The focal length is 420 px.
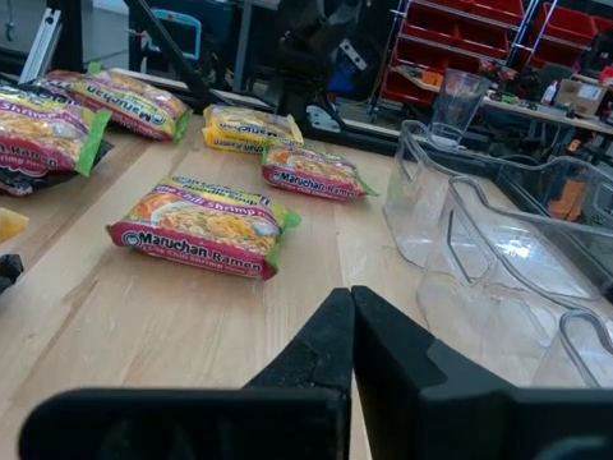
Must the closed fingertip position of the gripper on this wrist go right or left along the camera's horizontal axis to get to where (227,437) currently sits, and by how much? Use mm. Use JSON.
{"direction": "left", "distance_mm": 17}

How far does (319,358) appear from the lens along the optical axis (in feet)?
0.22

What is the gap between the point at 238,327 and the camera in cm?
28.6

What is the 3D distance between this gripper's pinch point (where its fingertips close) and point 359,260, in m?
0.29

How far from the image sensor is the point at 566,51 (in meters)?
3.98

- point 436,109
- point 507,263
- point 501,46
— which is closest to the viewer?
point 507,263

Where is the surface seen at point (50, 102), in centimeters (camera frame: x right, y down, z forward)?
(-25.4, -12.6, 40.5)

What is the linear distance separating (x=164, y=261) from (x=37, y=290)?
0.09 m

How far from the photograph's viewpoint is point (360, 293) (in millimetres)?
101

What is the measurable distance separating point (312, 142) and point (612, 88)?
371.0 cm

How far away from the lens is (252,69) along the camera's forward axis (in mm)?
2588

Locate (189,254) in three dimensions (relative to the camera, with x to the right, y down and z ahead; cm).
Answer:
(-9.1, 2.0, 32.1)

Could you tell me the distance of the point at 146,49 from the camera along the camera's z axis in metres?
2.47

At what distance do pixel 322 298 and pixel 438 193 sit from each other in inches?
5.60

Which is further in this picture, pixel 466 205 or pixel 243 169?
pixel 243 169

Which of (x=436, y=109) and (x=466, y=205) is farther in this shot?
(x=436, y=109)

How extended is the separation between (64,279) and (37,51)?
1.435 feet

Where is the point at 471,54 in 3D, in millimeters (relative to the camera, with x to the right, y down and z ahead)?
(1537, -1632, 3805)

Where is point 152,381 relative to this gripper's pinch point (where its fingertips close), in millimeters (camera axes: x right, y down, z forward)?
(-99, 68, 126)

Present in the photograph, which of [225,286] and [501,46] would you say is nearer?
[225,286]

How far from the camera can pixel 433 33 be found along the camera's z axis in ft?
12.25

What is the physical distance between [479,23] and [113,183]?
4282 mm

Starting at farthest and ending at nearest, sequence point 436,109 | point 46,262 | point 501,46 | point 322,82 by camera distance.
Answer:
point 501,46 > point 436,109 > point 322,82 > point 46,262

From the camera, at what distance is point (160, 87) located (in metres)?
0.67

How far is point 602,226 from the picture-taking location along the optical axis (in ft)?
1.52

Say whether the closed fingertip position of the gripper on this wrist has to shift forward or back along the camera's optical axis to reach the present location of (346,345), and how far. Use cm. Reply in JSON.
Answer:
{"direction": "back", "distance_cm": 3.7}

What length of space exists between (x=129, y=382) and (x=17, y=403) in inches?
2.09
